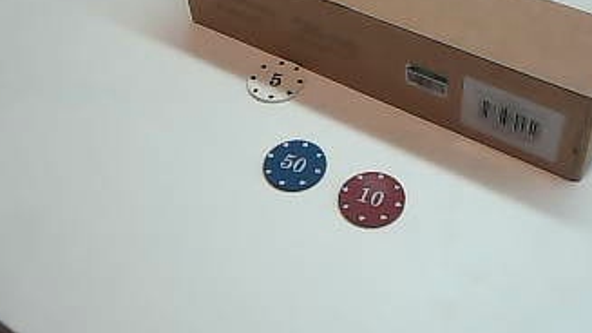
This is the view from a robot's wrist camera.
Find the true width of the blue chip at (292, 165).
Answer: 3.9 cm
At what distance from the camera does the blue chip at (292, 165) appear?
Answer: 49.7 cm
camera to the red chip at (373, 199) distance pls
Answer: 47.4 cm
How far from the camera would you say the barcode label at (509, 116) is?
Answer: 46.8 cm
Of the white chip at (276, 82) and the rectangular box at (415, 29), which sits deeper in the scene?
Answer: the white chip
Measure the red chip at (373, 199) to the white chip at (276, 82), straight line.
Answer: 11.7 cm
